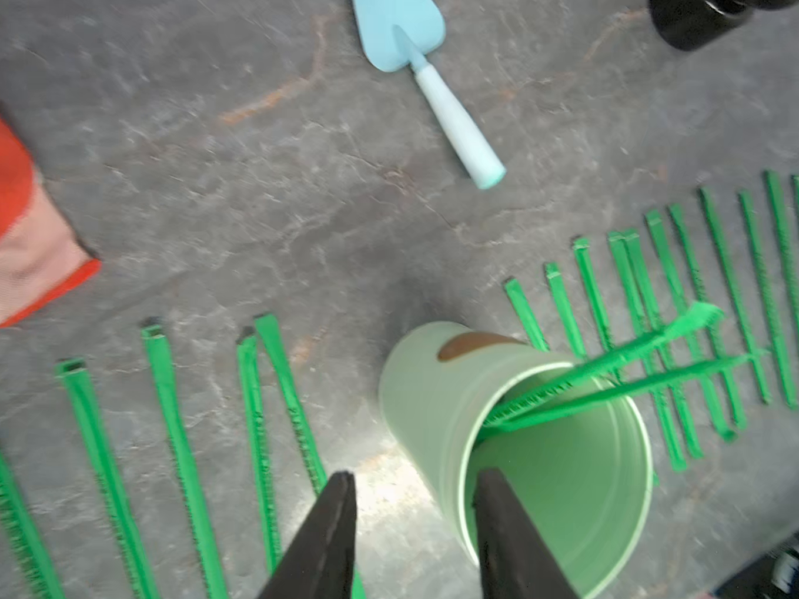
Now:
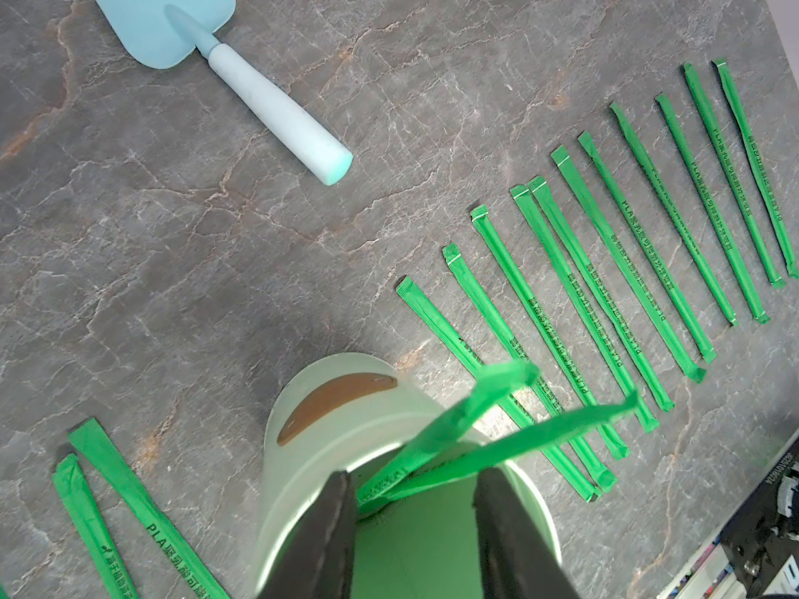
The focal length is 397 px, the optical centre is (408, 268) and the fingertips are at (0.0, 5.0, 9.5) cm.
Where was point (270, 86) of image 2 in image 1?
[457, 103]
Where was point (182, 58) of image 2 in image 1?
[399, 67]
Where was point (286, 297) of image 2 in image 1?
[423, 265]
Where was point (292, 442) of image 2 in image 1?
[460, 359]
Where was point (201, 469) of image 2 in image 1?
[334, 378]
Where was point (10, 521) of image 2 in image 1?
[199, 371]
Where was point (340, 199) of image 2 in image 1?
[479, 202]
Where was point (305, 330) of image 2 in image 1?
[431, 295]
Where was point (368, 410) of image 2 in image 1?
[525, 348]
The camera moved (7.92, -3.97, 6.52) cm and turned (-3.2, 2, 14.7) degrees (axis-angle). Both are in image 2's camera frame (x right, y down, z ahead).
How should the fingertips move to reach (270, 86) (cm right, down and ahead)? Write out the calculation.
In image 1: (457, 103)
Lens distortion: small
Without the rotation = (457, 103) rotated by (3.2, -2, -14.7) degrees = (397, 71)
Disparity in x = 397 - 270 = 127 px
Pixels from centre = 397 - 408 = -11 px
Depth = (focal length × move right - pixels from centre × move ahead) / disparity = (397 × 7.92 - (-11) × 6.52) / 127 = (3144.24 - (-71.72)) / 127 = 3215.96 / 127 = 25.3 cm
Right of the camera ≈ -8.8 cm
Down from the camera ≈ -10.9 cm
Offset = (right, down, depth) - fingertips = (-8.8, -10.9, 25.3) - (0.0, 5.0, 9.5) = (-8.8, -15.9, 15.8) cm
Would the fingertips close on that exact spot? no
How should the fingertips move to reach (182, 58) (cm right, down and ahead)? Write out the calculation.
In image 1: (399, 67)
Lens distortion: small
Without the rotation = (399, 67) rotated by (3.2, -2, -14.7) degrees = (329, 49)
Disparity in x = 329 - 182 = 147 px
Pixels from centre = 329 - 408 = -79 px
Depth = (focal length × move right - pixels from centre × move ahead) / disparity = (397 × 7.92 - (-79) × 6.52) / 147 = (3144.24 - (-515.08)) / 147 = 3659.32 / 147 = 24.9 cm
Right of the camera ≈ -14.2 cm
Down from the camera ≈ -12.3 cm
Offset = (right, down, depth) - fingertips = (-14.2, -12.3, 24.9) - (0.0, 5.0, 9.5) = (-14.2, -17.3, 15.4) cm
Would the fingertips close on that exact spot? no
